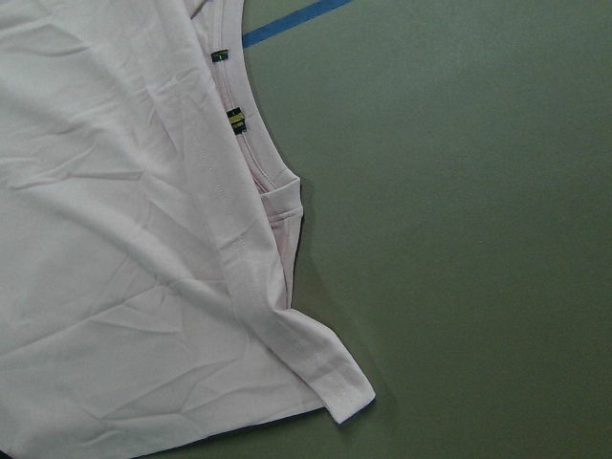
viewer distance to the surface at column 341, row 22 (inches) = 12
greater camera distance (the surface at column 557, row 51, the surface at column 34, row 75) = surface at column 34, row 75
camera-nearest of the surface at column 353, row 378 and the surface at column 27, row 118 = surface at column 353, row 378
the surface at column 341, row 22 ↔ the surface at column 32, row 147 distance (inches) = 10
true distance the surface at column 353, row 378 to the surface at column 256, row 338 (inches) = 3
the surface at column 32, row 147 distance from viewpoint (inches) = 14
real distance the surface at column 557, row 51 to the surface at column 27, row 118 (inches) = 15
